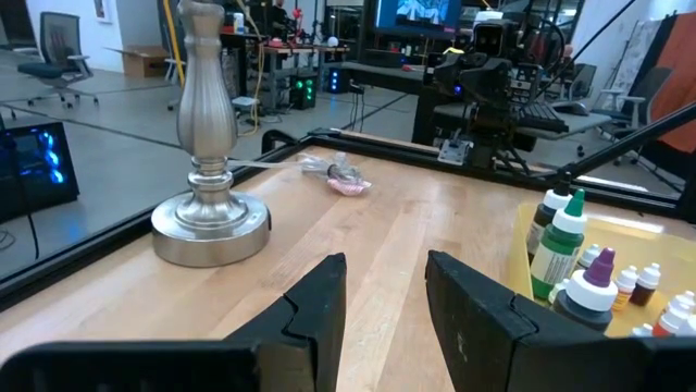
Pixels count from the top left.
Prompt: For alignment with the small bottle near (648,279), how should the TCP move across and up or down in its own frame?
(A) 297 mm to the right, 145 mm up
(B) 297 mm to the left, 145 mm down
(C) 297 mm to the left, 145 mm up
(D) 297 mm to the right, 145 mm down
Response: D

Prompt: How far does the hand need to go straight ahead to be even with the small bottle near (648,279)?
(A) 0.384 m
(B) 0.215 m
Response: B

